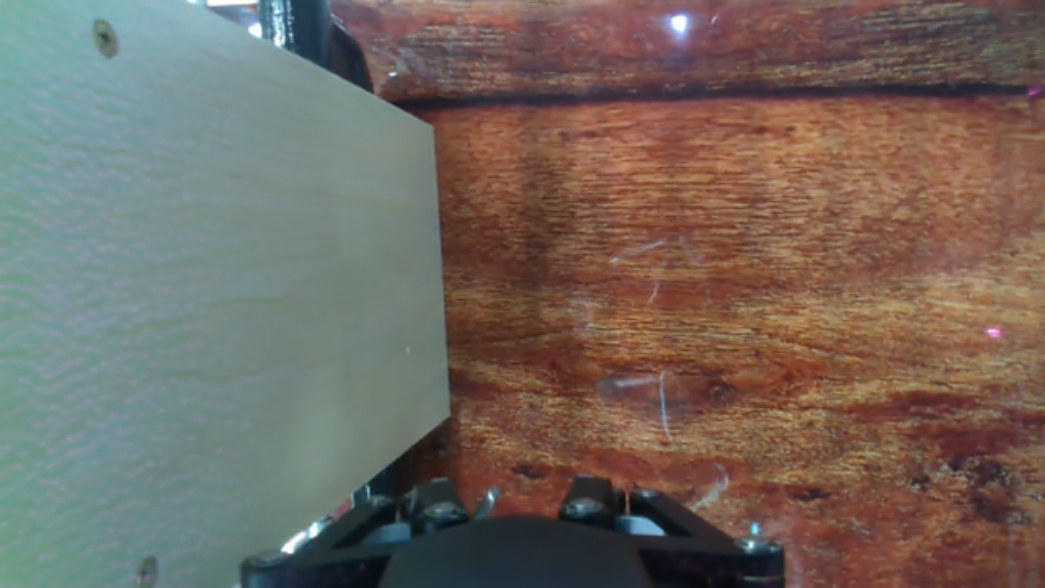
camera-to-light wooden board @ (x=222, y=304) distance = 0.210 m
